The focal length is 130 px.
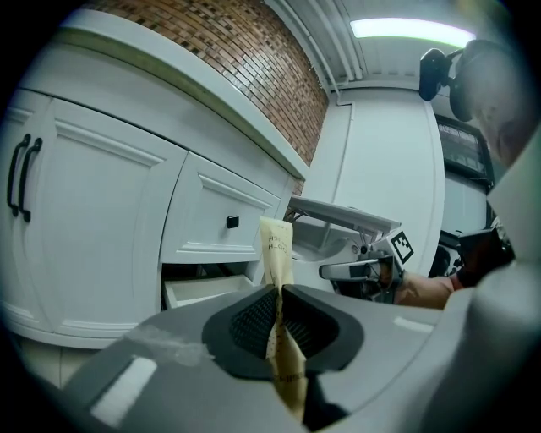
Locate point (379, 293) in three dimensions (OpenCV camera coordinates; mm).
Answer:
(212, 151, 188)

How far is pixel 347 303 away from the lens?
6.4 centimetres

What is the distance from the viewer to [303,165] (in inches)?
16.18

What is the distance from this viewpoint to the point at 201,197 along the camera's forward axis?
0.774ft

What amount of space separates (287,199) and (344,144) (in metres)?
1.250

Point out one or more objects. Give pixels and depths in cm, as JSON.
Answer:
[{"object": "tube", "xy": [276, 249], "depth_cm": 11.0}]

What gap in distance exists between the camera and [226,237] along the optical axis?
1.016 ft

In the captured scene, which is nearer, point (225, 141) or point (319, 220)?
point (225, 141)

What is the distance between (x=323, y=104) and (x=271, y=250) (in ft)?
6.467

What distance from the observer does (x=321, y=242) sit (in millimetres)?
1119

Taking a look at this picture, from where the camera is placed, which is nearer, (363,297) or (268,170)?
(363,297)

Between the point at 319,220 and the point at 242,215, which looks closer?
the point at 242,215

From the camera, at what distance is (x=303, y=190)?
1325 mm

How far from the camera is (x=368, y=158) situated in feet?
3.327

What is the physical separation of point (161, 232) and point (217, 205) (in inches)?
4.93

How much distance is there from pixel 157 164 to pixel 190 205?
9.4 cm

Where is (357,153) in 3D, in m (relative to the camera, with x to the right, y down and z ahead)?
(0.860, -0.659, 1.078)

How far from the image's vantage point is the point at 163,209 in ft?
0.610
